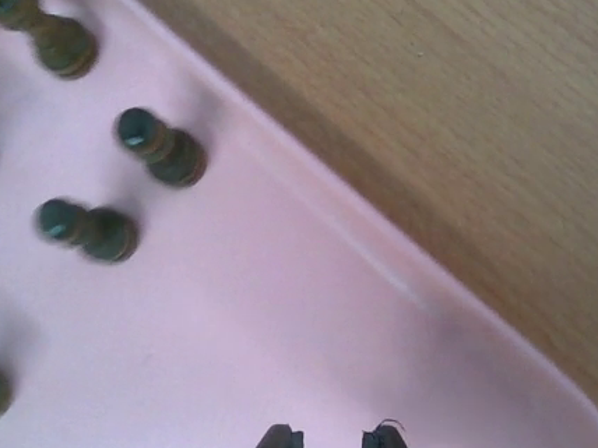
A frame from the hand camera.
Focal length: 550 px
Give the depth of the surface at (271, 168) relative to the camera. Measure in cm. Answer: 14.8 centimetres.
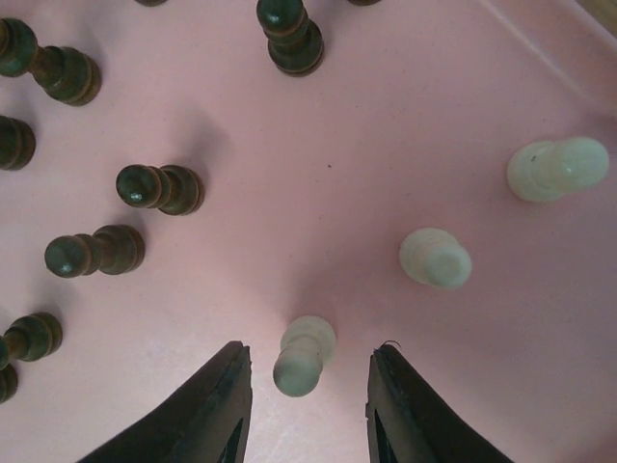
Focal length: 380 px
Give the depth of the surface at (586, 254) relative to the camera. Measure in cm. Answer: 10.2 centimetres.
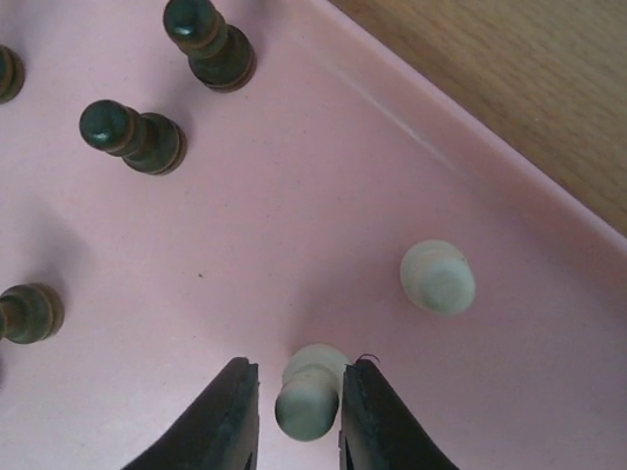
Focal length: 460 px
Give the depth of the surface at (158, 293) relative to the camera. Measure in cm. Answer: 11.8 centimetres.
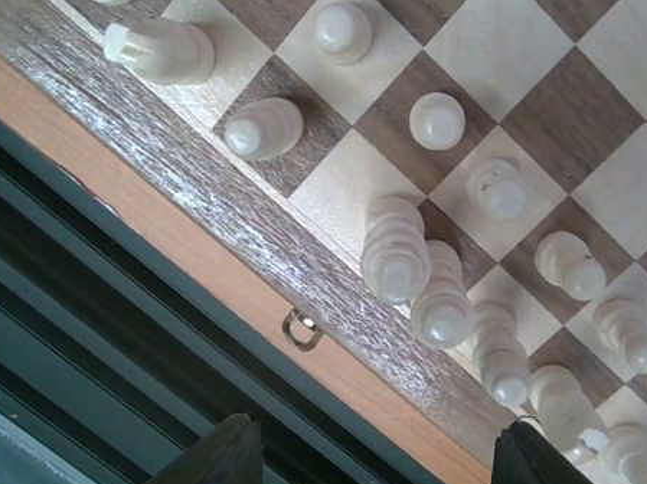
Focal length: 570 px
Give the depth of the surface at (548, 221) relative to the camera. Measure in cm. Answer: 16.7 centimetres.
